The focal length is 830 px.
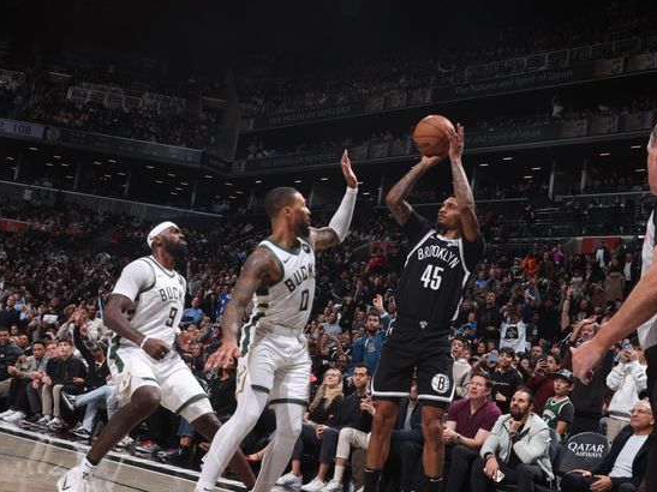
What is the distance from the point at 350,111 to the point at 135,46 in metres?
18.4

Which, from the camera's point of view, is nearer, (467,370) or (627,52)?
(467,370)

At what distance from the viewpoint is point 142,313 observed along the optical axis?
551cm

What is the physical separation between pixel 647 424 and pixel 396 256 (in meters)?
16.4

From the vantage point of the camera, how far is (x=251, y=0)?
4765 centimetres

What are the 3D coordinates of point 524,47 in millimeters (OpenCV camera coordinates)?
(8053, -8169, 34129)

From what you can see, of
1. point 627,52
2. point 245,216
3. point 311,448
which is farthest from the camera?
point 245,216

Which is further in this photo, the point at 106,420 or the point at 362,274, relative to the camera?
the point at 362,274

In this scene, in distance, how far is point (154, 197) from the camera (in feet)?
146

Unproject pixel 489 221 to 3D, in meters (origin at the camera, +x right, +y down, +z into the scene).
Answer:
(4.61, -0.71, 23.67)

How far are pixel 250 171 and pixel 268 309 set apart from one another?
35200mm

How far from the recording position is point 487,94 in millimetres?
32156

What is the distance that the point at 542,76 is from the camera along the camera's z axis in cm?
3052

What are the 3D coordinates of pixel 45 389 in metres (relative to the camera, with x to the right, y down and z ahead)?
(-3.84, 1.95, 11.36)

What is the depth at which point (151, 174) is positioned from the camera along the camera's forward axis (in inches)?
1722

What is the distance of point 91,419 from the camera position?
10.6 metres

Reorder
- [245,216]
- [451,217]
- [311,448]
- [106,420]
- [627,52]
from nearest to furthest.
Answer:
[451,217], [311,448], [106,420], [627,52], [245,216]

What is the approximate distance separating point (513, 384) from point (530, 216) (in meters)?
15.0

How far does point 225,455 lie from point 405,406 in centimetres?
392

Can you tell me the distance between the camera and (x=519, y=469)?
22.3 feet

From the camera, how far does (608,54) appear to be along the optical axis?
29.0 meters

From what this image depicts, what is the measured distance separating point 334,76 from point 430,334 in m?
38.4

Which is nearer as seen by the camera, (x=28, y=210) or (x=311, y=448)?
(x=311, y=448)
